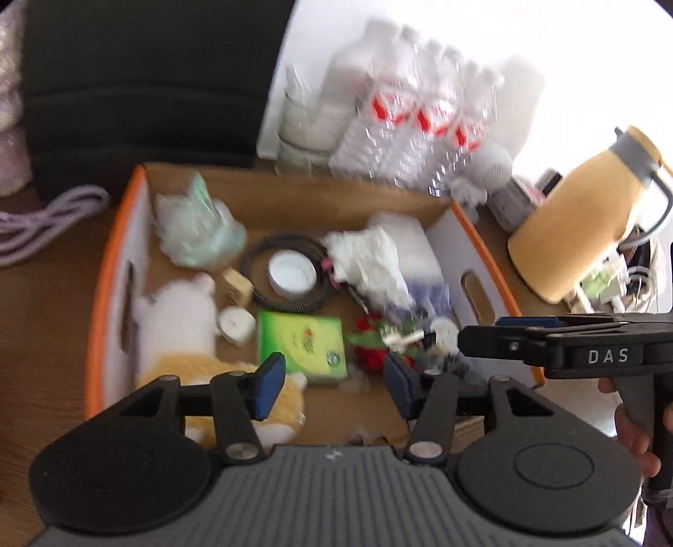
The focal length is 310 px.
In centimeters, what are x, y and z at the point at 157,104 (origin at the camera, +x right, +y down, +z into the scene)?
(-15.5, -15.5, 20.9)

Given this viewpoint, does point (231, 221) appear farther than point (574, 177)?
No

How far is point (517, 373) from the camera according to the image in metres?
0.24

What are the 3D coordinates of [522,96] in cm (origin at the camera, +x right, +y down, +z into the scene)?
(29.5, -29.3, 36.8)

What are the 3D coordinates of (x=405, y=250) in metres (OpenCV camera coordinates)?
(0.068, -0.032, 0.302)

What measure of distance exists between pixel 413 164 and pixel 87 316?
41.2 cm

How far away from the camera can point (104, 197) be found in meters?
0.24

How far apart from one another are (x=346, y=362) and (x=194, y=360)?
0.412 feet

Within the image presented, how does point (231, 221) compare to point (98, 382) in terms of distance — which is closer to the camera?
point (98, 382)

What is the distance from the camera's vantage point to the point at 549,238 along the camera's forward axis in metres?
0.39

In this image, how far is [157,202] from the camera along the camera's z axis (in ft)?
0.74

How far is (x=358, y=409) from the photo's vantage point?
0.762 feet

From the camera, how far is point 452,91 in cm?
33.1

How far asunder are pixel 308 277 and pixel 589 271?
1.465 feet

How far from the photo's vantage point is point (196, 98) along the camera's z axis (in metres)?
0.22

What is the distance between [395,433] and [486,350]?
0.386ft

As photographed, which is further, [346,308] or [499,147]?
[499,147]

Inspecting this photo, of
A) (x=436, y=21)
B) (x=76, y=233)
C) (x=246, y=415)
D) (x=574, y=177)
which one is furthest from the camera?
(x=574, y=177)

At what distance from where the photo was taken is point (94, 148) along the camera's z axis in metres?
0.22

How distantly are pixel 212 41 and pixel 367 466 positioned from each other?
278 millimetres

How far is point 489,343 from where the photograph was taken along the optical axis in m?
0.15

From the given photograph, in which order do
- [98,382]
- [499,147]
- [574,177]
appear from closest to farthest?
[98,382]
[574,177]
[499,147]

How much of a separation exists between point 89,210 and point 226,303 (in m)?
0.18
